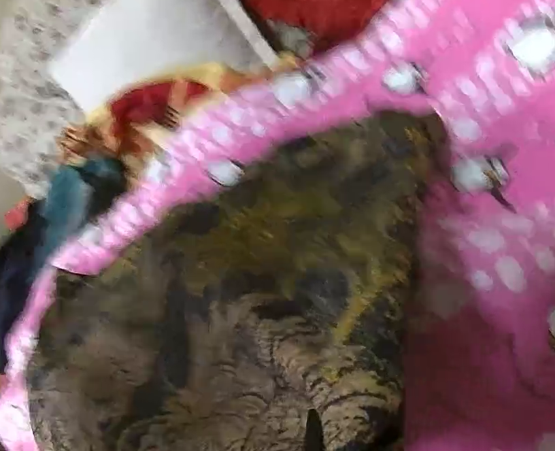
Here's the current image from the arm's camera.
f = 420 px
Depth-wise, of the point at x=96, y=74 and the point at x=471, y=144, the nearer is the point at x=471, y=144.
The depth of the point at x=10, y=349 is 0.664 m.
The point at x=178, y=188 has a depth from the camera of 0.453 m.
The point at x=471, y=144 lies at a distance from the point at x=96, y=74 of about 0.687 m.
